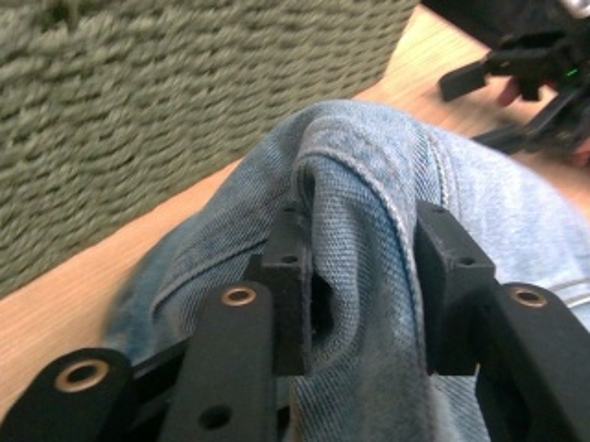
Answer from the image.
- Give me the direct distance from the spot at pixel [170, 288] to the spot at pixel [393, 371]. Use centimeters. Number only.
= 7.0
- When you look at this picture and think about how far things are from the camera, which would you say is nearer, the spot at pixel [37, 170] or the spot at pixel [340, 387]?
= spot at pixel [340, 387]
- Range to the spot at pixel [170, 288]? Use centimeters. Number only.
= 12.0
- For my depth test, please say which of the spot at pixel [224, 295] and the spot at pixel [39, 337] is the farther object.
= spot at pixel [39, 337]
